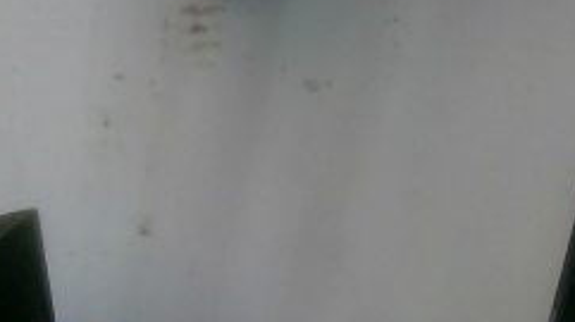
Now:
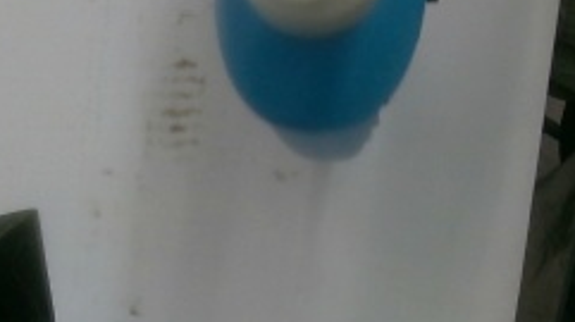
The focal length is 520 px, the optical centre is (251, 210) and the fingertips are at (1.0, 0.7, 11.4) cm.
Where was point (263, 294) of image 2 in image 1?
[285, 218]
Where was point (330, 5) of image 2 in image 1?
out of view
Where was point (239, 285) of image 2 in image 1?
[259, 207]
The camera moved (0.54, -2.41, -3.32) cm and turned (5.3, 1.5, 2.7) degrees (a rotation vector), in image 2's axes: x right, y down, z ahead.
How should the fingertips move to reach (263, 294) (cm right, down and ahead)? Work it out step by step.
Match in image 1: (285, 218)
Lens distortion: small
Corrected for the turn = (285, 218) rotated by (-5.3, -1.5, -2.7) degrees = (273, 265)
Parallax in y = 265 - 294 = -29 px
Pixels from centre = 265 - 210 = 55 px
Depth = (focal length * move down - pixels from centre * move ahead) / parallax = (520 * (-2.41) - 55 * (-3.32)) / (-29) = (-1253.2 - (-182.6)) / (-29) = -1070.6 / (-29) = 36.9 cm
Right of the camera = (x - centre x) * depth / focal length = (263 - 251) * 36.9 / 520 = 0.9 cm
Down from the camera = (y - centre y) * depth / focal length = (294 - 210) * 36.9 / 520 = 6.0 cm
Offset = (right, down, depth) - fingertips = (0.9, 6.0, 36.9) - (1.0, 0.7, 11.4) = (-0.1, 5.3, 25.5) cm
Between the fingers? no
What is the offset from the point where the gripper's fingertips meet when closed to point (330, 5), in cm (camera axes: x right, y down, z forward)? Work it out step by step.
Match in image 1: out of view, so can't triangulate
Estimated depth ≈ 9.6 cm
Right of the camera = (x - centre x) * depth / focal length = (330 - 251) * 9.6 / 520 = 1.5 cm
Down from the camera = (y - centre y) * depth / focal length = (5 - 210) * 9.6 / 520 = -3.8 cm
Offset = (right, down, depth) - fingertips = (1.5, -3.8, 9.6) - (1.0, 0.7, 11.4) = (0.5, -4.5, -1.8) cm
Between the fingers? no
